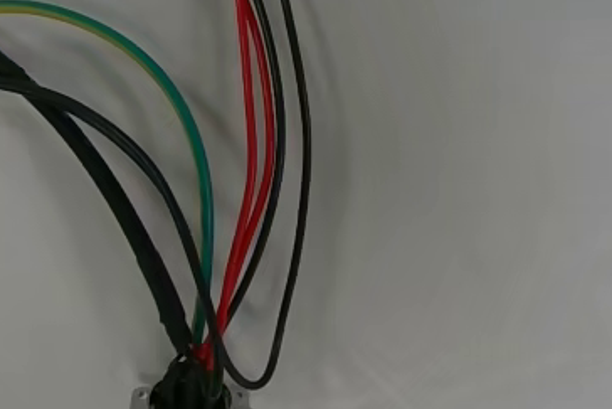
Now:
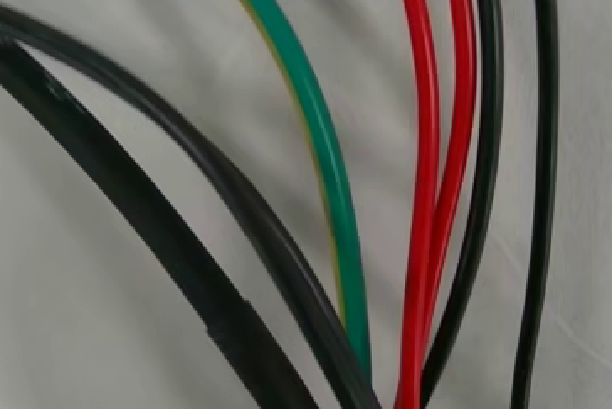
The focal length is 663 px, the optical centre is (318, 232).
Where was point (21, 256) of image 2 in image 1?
[48, 238]
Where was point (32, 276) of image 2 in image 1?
[52, 250]
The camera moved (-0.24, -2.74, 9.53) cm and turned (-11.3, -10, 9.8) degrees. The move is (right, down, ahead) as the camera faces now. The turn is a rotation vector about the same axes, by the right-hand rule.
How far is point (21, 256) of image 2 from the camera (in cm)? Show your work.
Match in image 1: (48, 238)
Lens distortion: small
Corrected for the turn = (48, 238) rotated by (11.3, 10, -9.8) degrees = (166, 144)
Shift in x = 166 - 21 = 145 px
Pixels from centre = 166 - 318 = -152 px
Depth = (focal length * move right - pixels from centre * move ahead) / shift = (663 * (-0.24) - (-152) * 9.53) / 145 = (-159.12 - (-1448.56)) / 145 = 1289.44 / 145 = 8.9 cm
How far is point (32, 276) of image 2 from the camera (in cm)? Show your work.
Match in image 1: (52, 250)
Lens distortion: small
Corrected for the turn = (52, 250) rotated by (11.3, 10, -9.8) degrees = (173, 155)
Shift in x = 173 - 32 = 141 px
Pixels from centre = 173 - 318 = -145 px
Depth = (focal length * move right - pixels from centre * move ahead) / shift = (663 * (-0.24) - (-145) * 9.53) / 141 = (-159.12 - (-1381.85)) / 141 = 1222.73 / 141 = 8.7 cm
